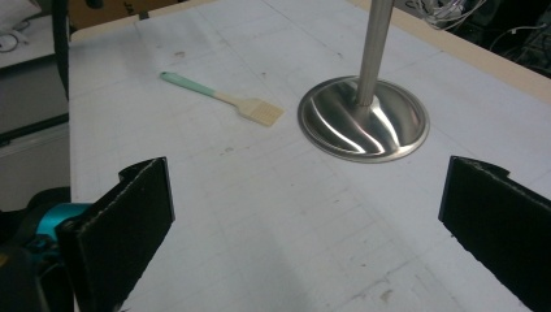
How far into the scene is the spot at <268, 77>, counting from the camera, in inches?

~15.5 inches

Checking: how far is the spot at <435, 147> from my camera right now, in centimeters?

~28.9 centimeters

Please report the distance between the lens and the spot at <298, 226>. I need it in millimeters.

~243 millimeters

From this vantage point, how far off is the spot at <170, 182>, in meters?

~0.285 meters

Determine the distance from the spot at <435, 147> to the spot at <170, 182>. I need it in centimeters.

~27.3 centimeters

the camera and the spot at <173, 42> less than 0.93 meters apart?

yes

